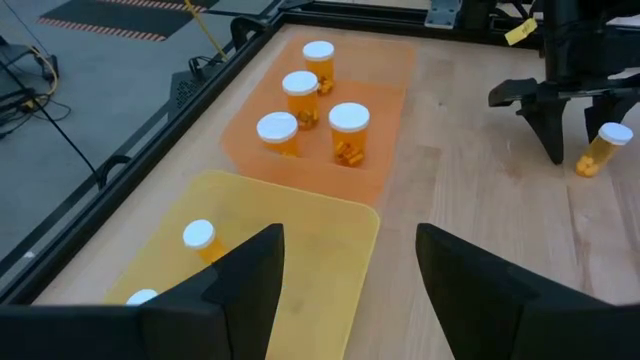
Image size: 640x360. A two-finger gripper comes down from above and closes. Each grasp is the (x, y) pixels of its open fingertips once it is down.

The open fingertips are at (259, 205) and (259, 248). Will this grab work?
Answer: No

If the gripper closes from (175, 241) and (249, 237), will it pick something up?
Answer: Yes

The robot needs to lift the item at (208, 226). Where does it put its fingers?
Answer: [[186, 265], [231, 234]]

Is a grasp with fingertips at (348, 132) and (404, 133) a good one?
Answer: No

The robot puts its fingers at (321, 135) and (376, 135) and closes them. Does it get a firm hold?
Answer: Yes

